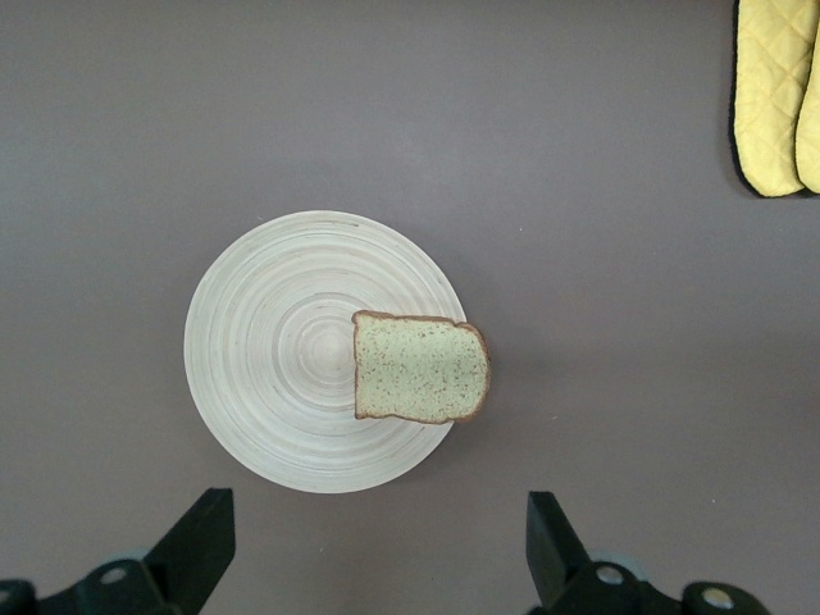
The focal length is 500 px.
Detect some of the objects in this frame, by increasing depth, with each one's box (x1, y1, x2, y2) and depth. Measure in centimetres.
- yellow oven mitt: [734, 0, 820, 196], 48.6 cm
- bread slice: [352, 310, 491, 424], 50.7 cm
- round white plate: [184, 211, 465, 493], 54.4 cm

